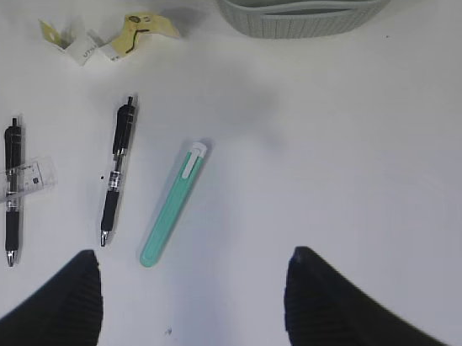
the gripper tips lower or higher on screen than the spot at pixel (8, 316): Higher.
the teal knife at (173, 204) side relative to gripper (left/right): Left.
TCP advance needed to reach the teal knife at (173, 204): 0.239 meters.
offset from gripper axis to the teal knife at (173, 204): Left by 0.011 meters; down by 0.112 meters.
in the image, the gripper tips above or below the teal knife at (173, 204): Below.
